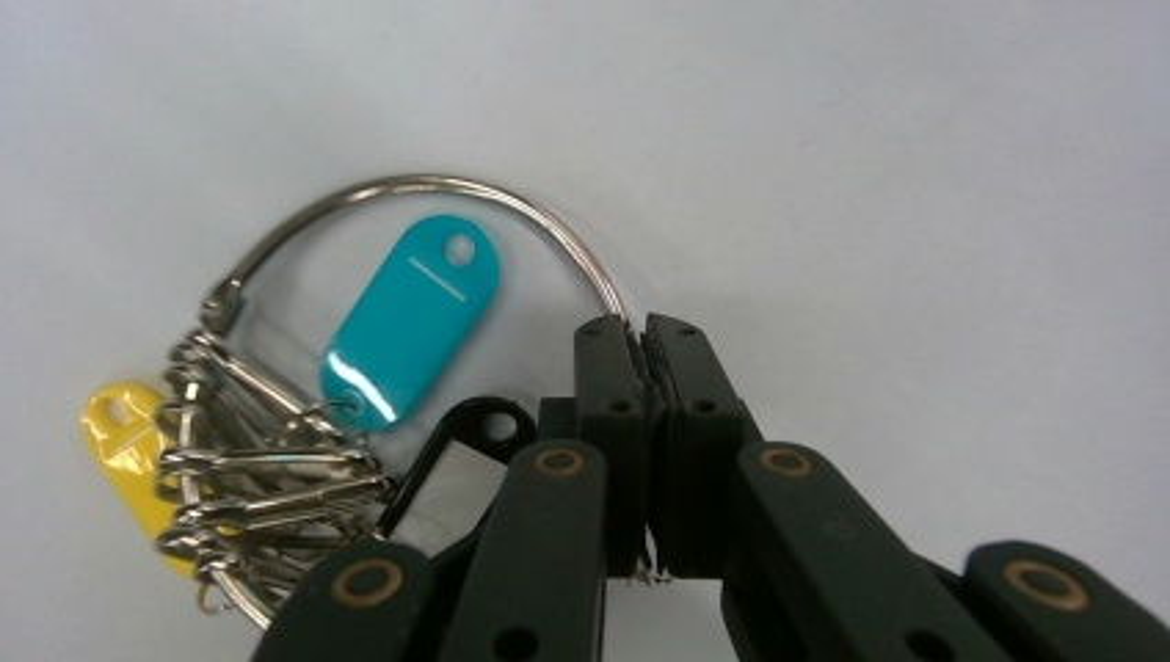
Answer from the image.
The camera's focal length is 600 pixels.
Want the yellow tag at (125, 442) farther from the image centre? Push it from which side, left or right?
right

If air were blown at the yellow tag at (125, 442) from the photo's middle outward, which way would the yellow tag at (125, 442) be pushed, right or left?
left

